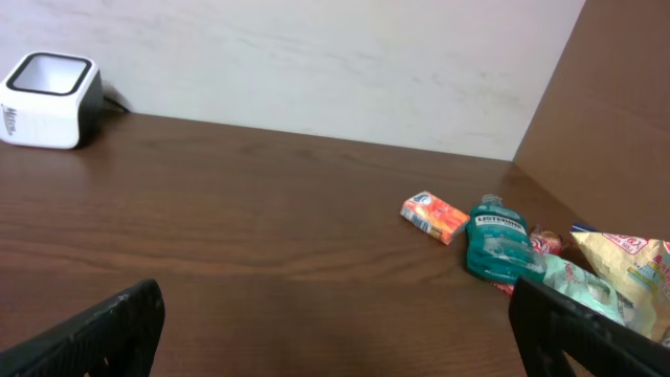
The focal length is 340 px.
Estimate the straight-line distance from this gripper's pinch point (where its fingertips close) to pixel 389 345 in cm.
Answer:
21.4

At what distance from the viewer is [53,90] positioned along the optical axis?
40.3 centimetres

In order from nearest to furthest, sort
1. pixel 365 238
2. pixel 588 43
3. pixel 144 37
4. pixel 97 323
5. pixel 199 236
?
pixel 97 323, pixel 199 236, pixel 365 238, pixel 144 37, pixel 588 43

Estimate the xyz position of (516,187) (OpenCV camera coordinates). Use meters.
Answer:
(0.328, 0.002, 0.600)

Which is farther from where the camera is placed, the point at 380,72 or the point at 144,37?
the point at 380,72

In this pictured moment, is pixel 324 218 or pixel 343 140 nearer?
pixel 324 218

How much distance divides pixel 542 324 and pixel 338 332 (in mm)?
222

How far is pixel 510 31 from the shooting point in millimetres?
577

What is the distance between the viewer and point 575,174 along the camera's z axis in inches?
22.35

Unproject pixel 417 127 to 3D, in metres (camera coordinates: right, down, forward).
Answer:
(0.161, -0.113, 0.642)

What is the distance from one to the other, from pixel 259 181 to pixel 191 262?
0.524ft

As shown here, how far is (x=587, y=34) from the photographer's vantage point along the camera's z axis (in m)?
0.565

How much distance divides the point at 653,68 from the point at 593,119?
0.319 ft

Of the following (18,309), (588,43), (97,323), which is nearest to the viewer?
(97,323)

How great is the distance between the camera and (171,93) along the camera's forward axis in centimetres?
54.3

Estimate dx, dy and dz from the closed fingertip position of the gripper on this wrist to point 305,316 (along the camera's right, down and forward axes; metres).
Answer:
(-0.023, 0.075, 0.192)

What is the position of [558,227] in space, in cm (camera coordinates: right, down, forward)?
(34.1, 6.1, 50.7)

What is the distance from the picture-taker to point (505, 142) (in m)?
0.689

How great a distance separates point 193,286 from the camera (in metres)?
0.289

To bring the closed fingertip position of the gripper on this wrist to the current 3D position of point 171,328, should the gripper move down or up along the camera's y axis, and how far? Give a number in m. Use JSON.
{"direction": "down", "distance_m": 0.071}

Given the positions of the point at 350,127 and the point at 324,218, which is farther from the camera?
the point at 350,127

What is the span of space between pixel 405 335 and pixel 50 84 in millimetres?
491

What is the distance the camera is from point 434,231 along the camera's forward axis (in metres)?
0.415

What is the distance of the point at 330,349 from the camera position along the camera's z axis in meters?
0.266

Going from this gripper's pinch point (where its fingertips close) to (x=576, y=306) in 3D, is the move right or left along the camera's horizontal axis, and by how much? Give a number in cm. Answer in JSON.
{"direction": "right", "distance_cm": 5.5}

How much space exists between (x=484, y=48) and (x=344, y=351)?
549 millimetres

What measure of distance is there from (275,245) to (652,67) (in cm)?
56.7
